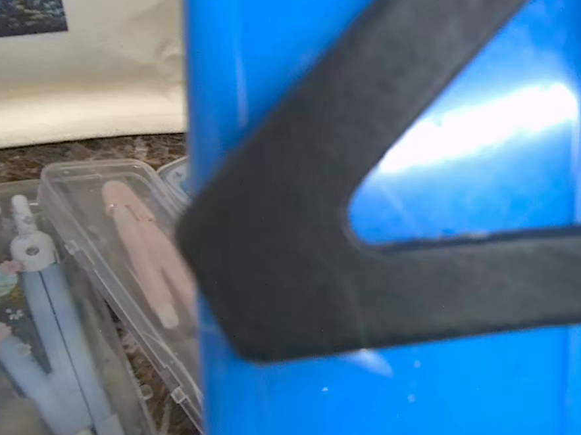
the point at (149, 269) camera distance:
20.2 centimetres.
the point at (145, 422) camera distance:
16.8 centimetres.
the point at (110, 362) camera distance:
18.0 centimetres.
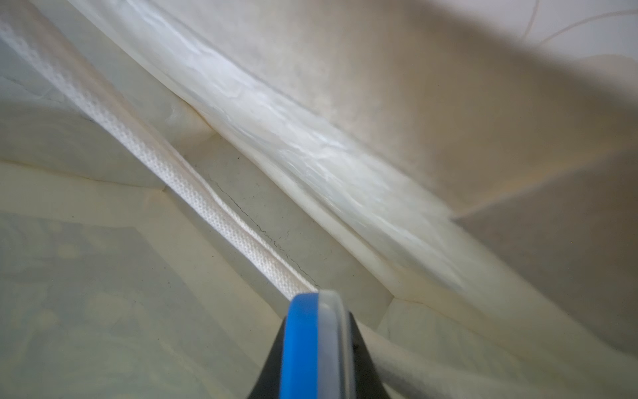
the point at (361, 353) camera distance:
7.0 centimetres.
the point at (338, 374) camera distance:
5.9 centimetres.
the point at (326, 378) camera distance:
5.8 centimetres.
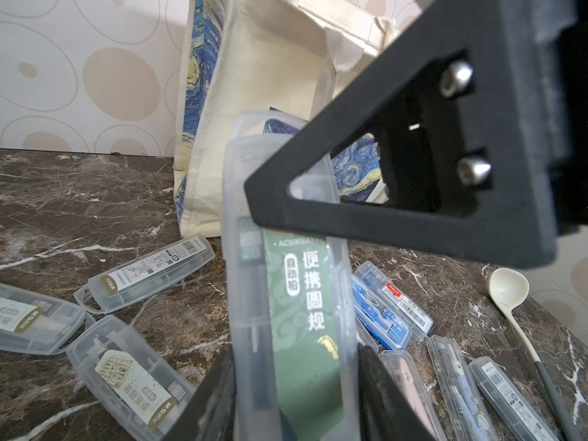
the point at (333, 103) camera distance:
6.9 centimetres.
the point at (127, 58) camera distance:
38.5 centimetres.
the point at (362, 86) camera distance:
6.5 centimetres.
